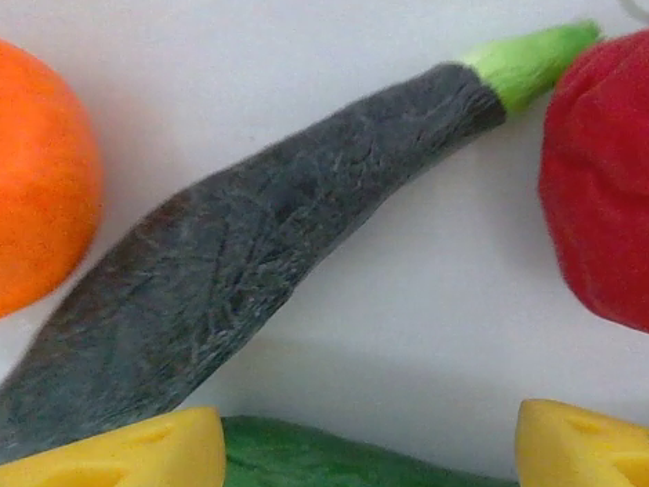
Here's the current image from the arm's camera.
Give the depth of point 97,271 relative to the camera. I'd estimate 117 mm.
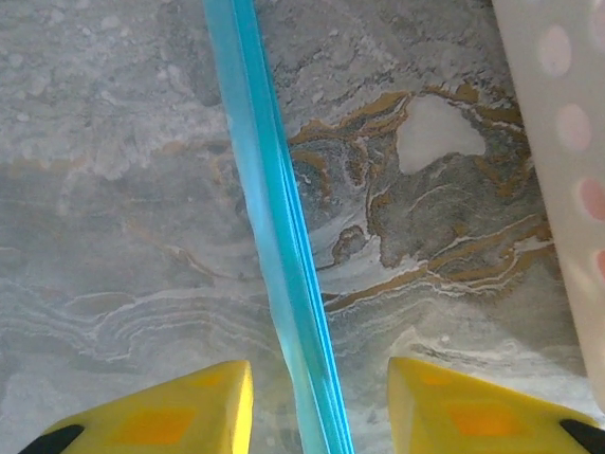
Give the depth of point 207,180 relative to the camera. I'd estimate 102 mm.
